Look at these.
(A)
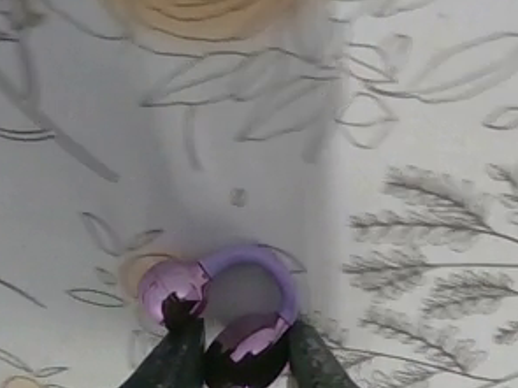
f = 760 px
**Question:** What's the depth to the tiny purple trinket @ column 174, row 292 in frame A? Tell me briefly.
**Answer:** 14.2 centimeters.

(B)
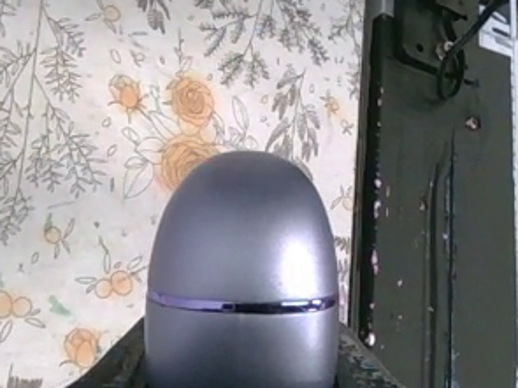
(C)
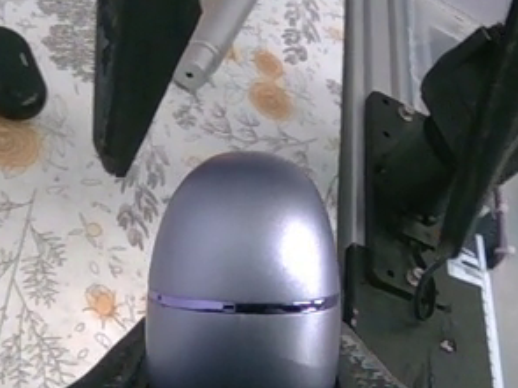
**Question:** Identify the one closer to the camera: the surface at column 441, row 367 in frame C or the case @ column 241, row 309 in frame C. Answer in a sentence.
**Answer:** The nearer one is the case @ column 241, row 309 in frame C.

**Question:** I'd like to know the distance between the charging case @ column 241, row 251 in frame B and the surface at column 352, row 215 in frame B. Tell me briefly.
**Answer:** Somewhere around 37.4 centimeters.

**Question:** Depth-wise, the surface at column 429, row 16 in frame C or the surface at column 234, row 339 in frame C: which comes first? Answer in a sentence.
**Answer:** That's the surface at column 234, row 339 in frame C.

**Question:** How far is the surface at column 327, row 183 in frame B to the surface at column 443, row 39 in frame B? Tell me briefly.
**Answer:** 15.1 centimeters or so.

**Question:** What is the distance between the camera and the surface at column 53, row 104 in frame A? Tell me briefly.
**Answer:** Looks like 12.9 centimeters.

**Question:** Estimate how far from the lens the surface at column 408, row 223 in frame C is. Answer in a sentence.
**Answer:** That's 56.5 centimeters.

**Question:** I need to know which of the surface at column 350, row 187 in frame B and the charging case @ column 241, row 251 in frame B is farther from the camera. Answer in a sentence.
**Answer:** The surface at column 350, row 187 in frame B, it's more distant.

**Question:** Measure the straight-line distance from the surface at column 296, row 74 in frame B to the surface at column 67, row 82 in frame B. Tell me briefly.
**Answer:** Just about 14.6 centimeters.

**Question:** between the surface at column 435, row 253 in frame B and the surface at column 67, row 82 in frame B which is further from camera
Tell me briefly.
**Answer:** The surface at column 435, row 253 in frame B.

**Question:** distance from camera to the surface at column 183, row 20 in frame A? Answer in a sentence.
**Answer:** The camera is 12.2 centimeters from the surface at column 183, row 20 in frame A.

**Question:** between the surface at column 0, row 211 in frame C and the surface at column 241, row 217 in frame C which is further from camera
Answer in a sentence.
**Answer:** The more distant is the surface at column 0, row 211 in frame C.

